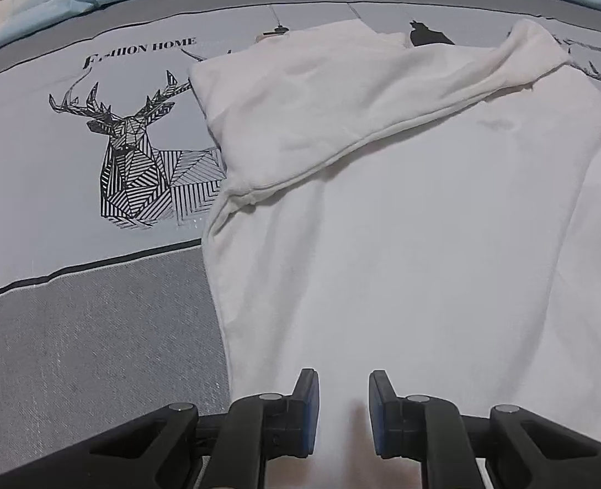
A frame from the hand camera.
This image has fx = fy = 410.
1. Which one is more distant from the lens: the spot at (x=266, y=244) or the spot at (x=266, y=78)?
spot at (x=266, y=78)
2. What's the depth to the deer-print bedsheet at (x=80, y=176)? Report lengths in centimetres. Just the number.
28.7
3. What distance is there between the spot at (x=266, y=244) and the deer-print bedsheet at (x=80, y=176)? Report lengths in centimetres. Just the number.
16.3
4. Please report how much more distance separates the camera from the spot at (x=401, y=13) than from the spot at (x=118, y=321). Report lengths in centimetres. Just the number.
21.7
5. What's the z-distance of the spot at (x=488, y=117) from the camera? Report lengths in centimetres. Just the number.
33.5
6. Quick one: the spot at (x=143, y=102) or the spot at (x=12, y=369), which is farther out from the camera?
spot at (x=143, y=102)
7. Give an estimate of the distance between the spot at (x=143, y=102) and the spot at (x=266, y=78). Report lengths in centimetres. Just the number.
11.0
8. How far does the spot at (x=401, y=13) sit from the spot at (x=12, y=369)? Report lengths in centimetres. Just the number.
53.0
